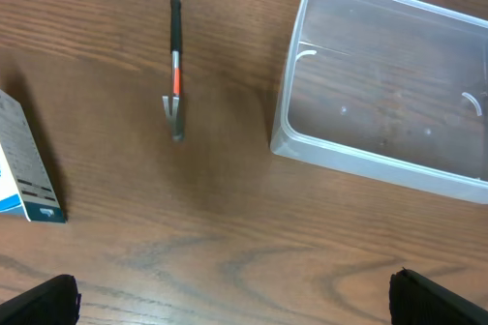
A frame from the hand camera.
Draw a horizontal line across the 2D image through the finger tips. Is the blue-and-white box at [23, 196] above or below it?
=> above
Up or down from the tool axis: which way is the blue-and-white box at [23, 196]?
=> down
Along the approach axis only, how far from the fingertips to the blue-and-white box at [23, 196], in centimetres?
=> approximately 15.8 centimetres
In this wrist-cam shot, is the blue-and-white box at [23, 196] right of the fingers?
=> no
